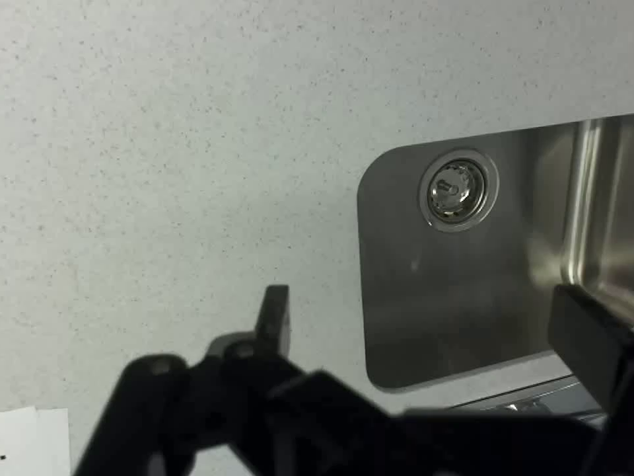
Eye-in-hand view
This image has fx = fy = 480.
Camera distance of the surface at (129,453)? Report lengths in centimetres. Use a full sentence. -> Seen from the camera, the surface at (129,453) lies at a depth of 8.4 centimetres.
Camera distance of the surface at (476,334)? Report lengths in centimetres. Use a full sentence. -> Seen from the camera, the surface at (476,334) lies at a depth of 66.6 centimetres.
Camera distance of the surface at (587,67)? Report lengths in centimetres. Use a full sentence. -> Seen from the camera, the surface at (587,67) lies at a depth of 44.9 centimetres.
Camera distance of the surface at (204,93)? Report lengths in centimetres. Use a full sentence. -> Seen from the camera, the surface at (204,93) lies at a depth of 37.3 centimetres.
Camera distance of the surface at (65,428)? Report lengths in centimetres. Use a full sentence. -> Seen from the camera, the surface at (65,428) lies at a depth of 44.4 centimetres.
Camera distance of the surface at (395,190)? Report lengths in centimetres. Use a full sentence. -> Seen from the camera, the surface at (395,190) lies at a depth of 62.2 centimetres.
